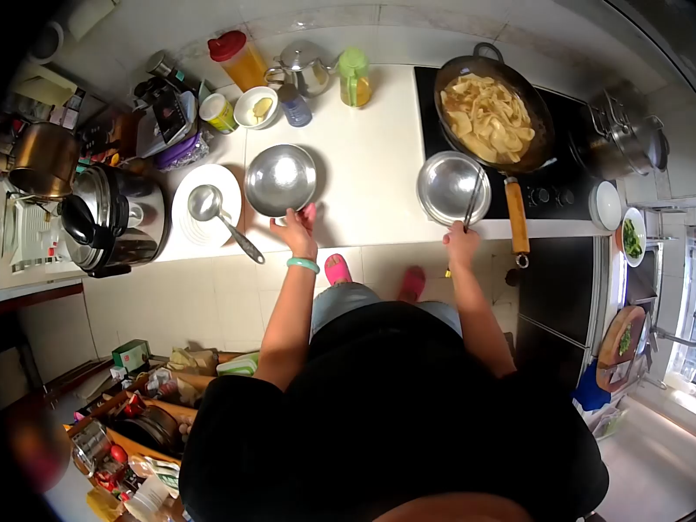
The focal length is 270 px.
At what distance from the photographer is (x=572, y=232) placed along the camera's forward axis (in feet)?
2.57

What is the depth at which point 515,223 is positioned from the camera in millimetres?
424

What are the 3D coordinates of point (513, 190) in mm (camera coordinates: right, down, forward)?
(320, -141, 434)

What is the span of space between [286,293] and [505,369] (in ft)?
1.30

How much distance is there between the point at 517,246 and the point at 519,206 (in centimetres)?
7.8

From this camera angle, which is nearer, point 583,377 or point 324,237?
point 324,237

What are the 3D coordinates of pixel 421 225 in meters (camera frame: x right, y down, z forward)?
(0.200, -0.099, 0.706)

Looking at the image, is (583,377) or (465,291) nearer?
(465,291)

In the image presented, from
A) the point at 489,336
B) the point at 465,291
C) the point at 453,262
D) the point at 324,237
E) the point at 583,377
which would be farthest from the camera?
the point at 583,377

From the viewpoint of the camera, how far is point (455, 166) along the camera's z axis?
1.672 ft

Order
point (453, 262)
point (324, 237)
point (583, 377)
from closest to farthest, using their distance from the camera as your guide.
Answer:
point (453, 262), point (324, 237), point (583, 377)

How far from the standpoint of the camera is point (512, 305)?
141.7cm

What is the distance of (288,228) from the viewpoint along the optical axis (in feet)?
1.77

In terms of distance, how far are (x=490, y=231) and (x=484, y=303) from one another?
282 mm

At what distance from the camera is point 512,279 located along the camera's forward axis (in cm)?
141.2

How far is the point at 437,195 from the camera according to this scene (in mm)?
561

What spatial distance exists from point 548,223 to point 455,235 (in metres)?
0.76

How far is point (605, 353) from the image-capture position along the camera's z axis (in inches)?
22.19

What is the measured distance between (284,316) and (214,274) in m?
1.18

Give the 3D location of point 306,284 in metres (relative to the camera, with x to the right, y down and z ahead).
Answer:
(-0.076, 0.042, 0.485)

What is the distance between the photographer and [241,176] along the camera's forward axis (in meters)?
0.56

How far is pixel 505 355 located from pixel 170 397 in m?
1.46
